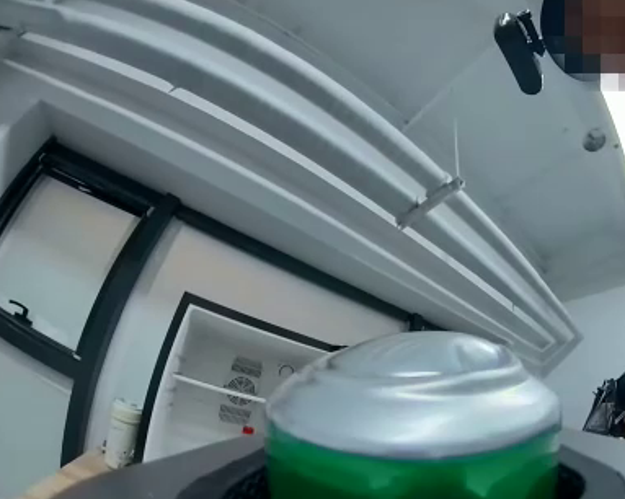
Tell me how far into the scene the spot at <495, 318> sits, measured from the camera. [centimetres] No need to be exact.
Close to 162 cm.
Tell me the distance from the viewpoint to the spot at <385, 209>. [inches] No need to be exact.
Its depth is about 47 in.
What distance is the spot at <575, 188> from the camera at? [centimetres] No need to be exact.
It's 155 cm away.
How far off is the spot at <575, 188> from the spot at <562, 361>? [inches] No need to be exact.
75 in
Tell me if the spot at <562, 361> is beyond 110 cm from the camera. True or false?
true
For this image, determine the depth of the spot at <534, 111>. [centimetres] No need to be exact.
Maybe 138 cm.
